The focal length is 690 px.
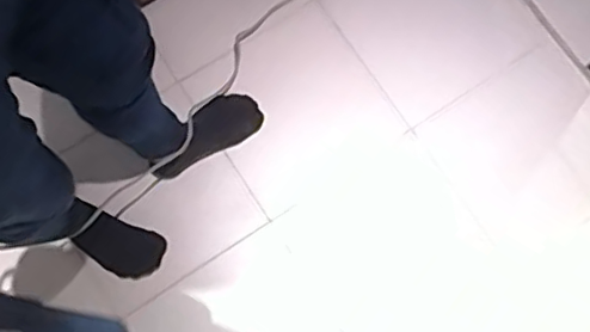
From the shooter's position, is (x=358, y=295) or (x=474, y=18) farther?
(x=474, y=18)

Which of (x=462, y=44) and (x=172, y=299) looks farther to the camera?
(x=462, y=44)

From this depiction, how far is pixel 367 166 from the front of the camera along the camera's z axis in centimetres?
121.8

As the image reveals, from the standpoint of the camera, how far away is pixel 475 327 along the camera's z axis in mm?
1136

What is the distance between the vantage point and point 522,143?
1.236m

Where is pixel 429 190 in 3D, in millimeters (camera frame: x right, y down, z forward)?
(233, 42, 1207)

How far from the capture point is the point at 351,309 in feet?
3.805

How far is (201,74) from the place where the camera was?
3.998 feet

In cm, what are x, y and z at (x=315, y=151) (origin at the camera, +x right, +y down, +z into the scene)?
(3.7, -2.7, 122.1)

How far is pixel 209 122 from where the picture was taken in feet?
3.976

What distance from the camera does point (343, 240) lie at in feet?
3.918

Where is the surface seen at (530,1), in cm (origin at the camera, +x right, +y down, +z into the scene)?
(43.3, -30.2, 127.9)

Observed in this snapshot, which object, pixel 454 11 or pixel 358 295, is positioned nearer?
pixel 358 295

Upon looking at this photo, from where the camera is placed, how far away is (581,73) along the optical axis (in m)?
1.259

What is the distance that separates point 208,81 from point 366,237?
38.9cm

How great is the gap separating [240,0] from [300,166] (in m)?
0.323

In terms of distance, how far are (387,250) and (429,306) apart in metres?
0.114

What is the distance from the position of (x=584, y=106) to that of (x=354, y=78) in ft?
1.358

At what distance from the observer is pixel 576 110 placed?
124.9 centimetres

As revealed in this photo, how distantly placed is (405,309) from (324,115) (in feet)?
1.190

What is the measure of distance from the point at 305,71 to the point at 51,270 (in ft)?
1.851
